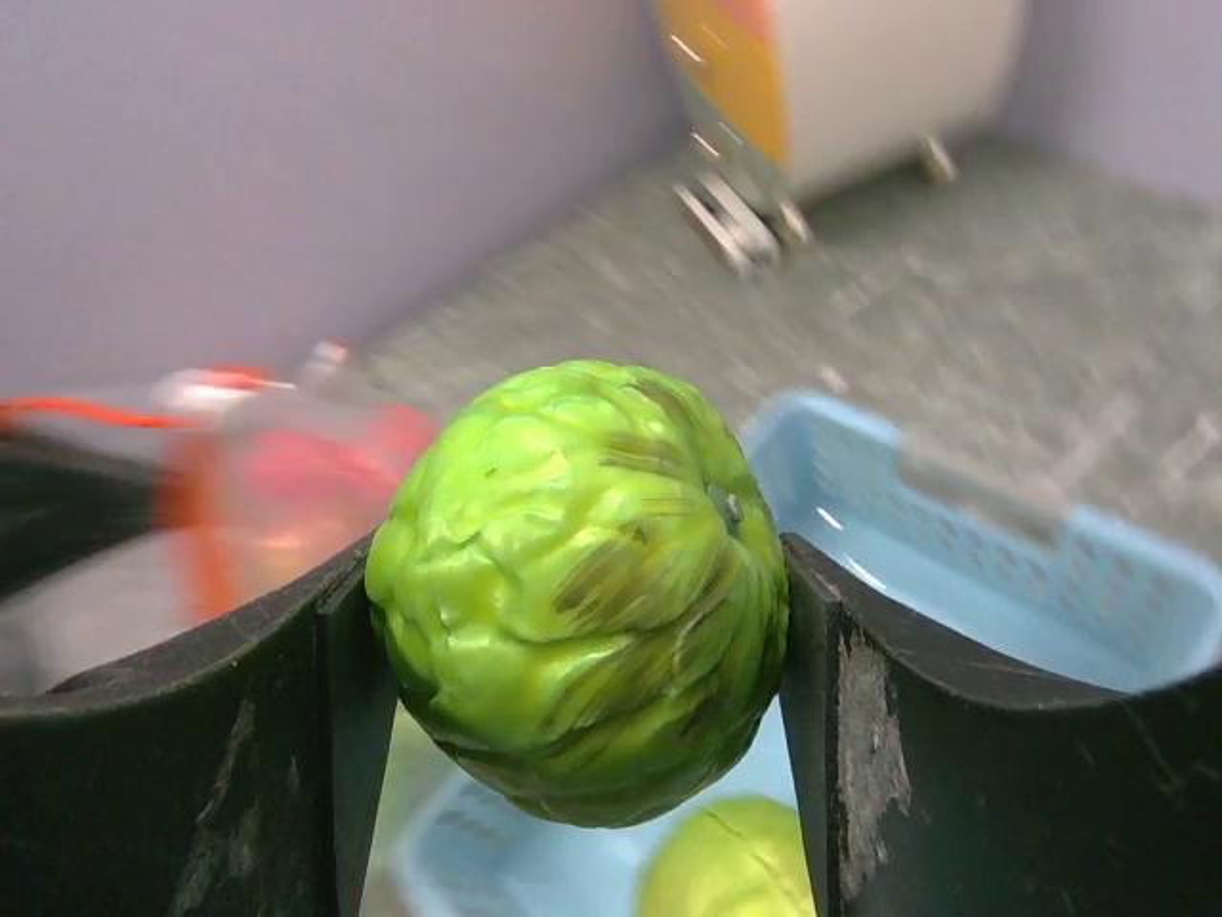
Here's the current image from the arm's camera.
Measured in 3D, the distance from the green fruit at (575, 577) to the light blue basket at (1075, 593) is 32.9 cm.
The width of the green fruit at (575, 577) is 6.5 cm.
